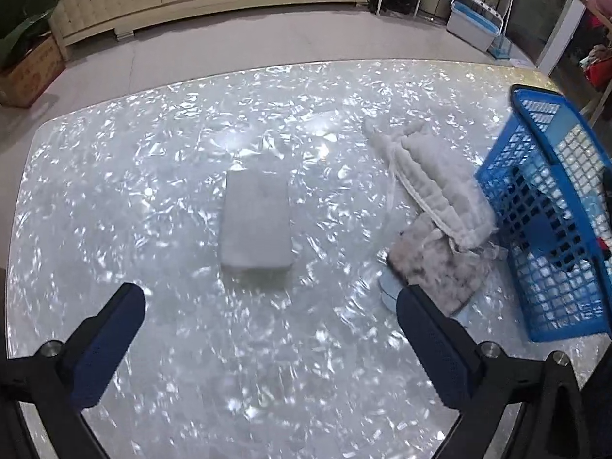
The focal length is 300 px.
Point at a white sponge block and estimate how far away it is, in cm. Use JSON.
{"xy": [257, 224], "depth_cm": 25.3}
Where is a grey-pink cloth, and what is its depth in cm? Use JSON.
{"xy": [439, 266], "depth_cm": 23.9}
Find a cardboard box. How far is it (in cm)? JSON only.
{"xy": [26, 76], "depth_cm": 92.9}
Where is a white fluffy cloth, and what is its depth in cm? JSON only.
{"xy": [429, 173], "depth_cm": 28.4}
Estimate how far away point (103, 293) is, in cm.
23.5
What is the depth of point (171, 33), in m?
1.25
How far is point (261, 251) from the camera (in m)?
0.24
